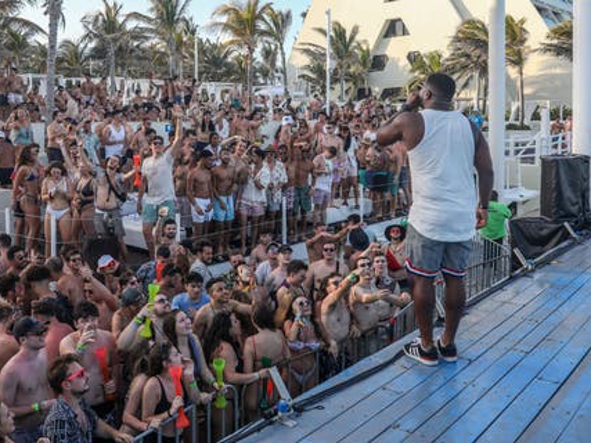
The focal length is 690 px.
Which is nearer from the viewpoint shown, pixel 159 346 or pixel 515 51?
pixel 159 346

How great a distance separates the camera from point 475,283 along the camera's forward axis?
7304 mm

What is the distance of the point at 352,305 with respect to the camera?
6231 mm

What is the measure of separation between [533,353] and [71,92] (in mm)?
16561

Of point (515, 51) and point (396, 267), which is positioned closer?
point (396, 267)

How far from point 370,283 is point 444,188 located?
2.13m

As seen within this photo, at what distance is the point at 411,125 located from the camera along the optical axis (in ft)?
13.5

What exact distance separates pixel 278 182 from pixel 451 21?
1244 inches

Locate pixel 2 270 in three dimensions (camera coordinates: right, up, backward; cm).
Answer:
(-321, -54, -744)

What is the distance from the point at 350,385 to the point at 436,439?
2.56 ft

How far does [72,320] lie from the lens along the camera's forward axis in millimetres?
5875

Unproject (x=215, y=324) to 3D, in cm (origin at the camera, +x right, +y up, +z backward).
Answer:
(-62, -80, -535)

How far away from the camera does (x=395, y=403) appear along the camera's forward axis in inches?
155

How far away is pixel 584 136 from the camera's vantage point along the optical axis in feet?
37.4

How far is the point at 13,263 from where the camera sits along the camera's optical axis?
755cm

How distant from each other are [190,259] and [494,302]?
11.6 ft

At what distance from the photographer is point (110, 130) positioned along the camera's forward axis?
12.6 m

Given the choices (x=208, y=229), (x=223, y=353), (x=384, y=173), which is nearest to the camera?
(x=223, y=353)

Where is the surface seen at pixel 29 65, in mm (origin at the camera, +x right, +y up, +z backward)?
(-18117, 10621, -46448)

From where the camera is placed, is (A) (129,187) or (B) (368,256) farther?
(A) (129,187)

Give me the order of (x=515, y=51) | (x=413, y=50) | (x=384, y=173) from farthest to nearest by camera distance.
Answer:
(x=413, y=50) → (x=515, y=51) → (x=384, y=173)

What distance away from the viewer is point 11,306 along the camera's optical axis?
5.52m

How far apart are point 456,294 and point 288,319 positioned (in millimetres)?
1888
